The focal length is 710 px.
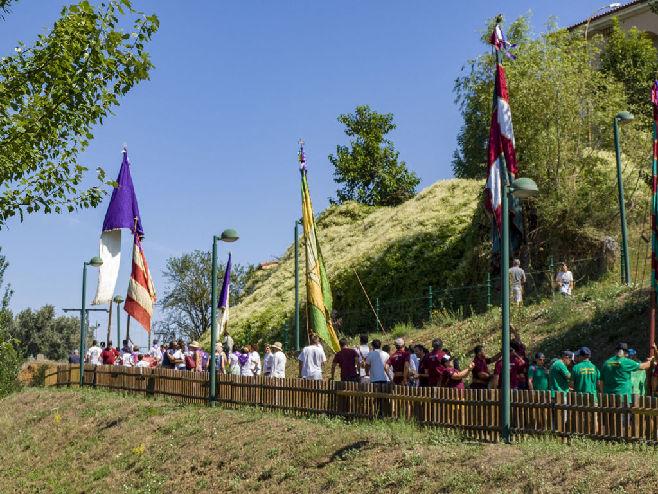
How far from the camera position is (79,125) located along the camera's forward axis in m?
10.7

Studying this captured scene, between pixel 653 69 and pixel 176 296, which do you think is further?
pixel 176 296

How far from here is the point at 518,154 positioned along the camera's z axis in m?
26.8

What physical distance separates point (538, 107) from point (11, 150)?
803 inches

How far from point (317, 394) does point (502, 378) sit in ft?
15.8

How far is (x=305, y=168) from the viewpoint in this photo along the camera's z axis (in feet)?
63.7

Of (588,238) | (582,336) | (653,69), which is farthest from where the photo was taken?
(653,69)

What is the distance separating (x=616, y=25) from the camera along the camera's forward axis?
41.3m

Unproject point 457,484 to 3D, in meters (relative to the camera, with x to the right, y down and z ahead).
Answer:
(1.73, 3.20, 9.52)

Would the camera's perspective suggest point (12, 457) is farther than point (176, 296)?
No

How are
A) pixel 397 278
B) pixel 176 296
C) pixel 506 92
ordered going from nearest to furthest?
pixel 506 92 < pixel 397 278 < pixel 176 296

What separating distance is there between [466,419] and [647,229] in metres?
16.4

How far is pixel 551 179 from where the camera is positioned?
26031 millimetres

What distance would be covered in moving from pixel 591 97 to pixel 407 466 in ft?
65.5

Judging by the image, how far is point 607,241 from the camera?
22531 millimetres

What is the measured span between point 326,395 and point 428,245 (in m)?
17.7

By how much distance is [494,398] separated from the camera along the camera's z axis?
36.2 feet

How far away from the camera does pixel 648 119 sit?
28953mm

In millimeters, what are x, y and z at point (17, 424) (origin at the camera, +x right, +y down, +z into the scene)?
(-9533, 5421, 21656)

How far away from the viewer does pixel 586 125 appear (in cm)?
2662

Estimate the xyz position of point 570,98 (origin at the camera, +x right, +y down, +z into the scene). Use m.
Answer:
(8.74, -5.38, 25.56)

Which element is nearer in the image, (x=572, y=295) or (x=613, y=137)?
(x=572, y=295)

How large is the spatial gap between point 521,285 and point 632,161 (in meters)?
7.91
